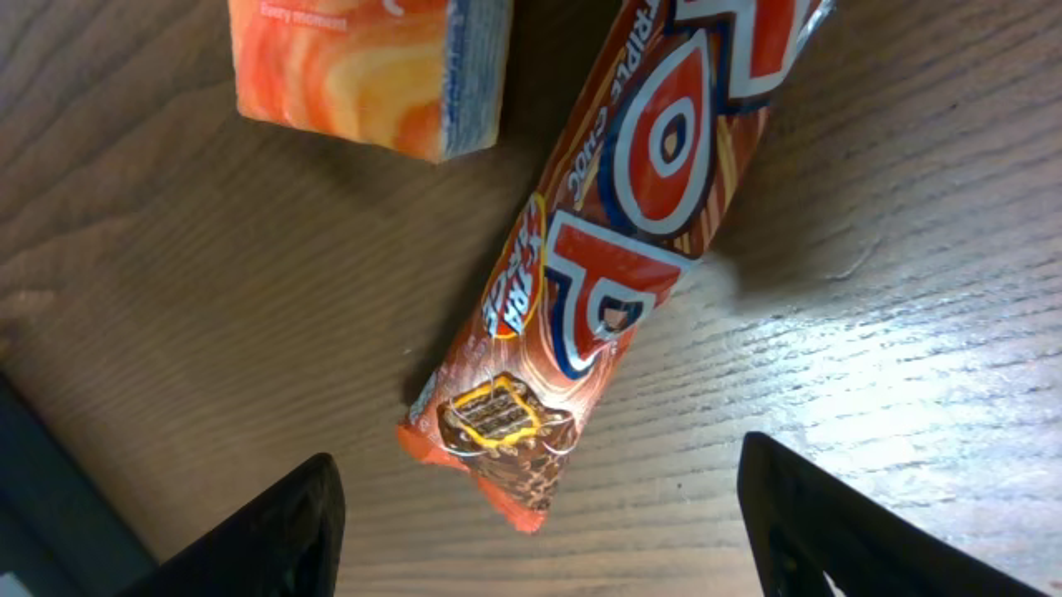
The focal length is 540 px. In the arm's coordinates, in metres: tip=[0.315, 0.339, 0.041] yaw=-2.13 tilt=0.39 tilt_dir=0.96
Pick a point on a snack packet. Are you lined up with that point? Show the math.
Snack packet: at (621, 216)
Where the gripper would land: (569, 416)
Error right in the image ≈ 0.008 m
Error up in the image ≈ 0.045 m
Image right, in the arm's axes = (cos(yaw), sin(yaw)) = (cos(-2.13), sin(-2.13)) = (-0.531, -0.848)
Image up, in the arm's axes = (-sin(yaw), cos(yaw)) = (0.848, -0.531)
Move = error right × image right + error up × image up = 0.008 × (-0.531, -0.848) + 0.045 × (0.848, -0.531) = (0.034, -0.031) m
Goal = tip + move = (0.315, 0.339) + (0.034, -0.031) = (0.349, 0.308) m
Distance to move = √(0.034² + (-0.031)²) = 0.046 m
Lined up (within 0.02 m)? 0.046 ≥ 0.02, so no
